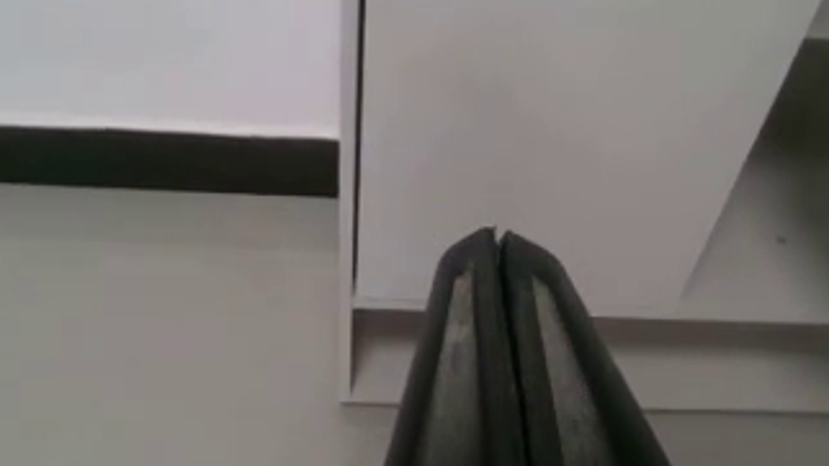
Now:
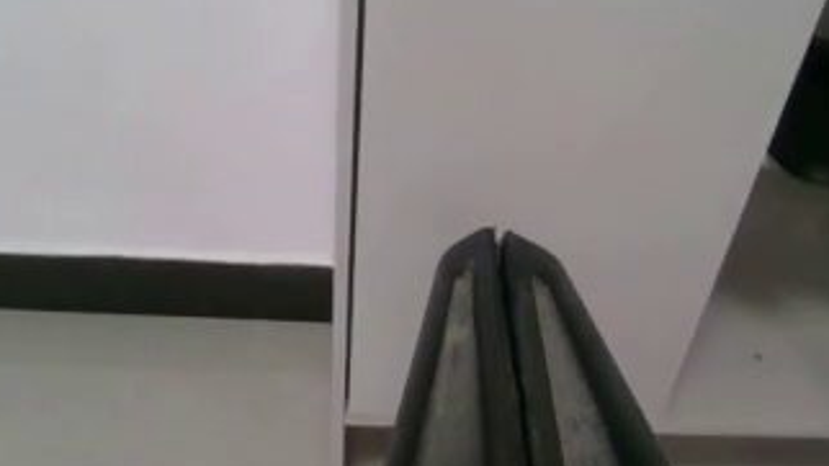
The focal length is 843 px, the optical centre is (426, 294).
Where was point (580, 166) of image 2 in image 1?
[605, 35]
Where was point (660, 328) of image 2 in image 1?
[681, 211]
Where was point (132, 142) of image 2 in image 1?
[123, 6]
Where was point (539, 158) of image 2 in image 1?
[560, 26]
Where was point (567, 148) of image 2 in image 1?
[592, 14]
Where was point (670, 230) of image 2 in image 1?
[699, 107]
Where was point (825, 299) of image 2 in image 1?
out of view
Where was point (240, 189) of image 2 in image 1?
[240, 57]
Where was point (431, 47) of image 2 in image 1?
out of view
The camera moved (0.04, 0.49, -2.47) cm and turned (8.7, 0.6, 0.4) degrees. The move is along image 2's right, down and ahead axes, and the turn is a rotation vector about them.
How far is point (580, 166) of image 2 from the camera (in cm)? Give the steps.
In image 1: (605, 35)
Lens distortion: small
Without the rotation = (605, 35) rotated by (-8.7, -0.6, -0.4) degrees = (589, 169)
Disparity in x = 589 - 580 = 9 px, too small to triangulate
Depth ≈ 50.4 cm
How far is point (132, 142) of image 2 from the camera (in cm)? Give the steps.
In image 1: (123, 6)
Lens distortion: small
Without the rotation = (123, 6) rotated by (-8.7, -0.6, -0.4) degrees = (123, 144)
Disparity in x = 123 - 132 = -9 px, too small to triangulate
Depth ≈ 77.5 cm
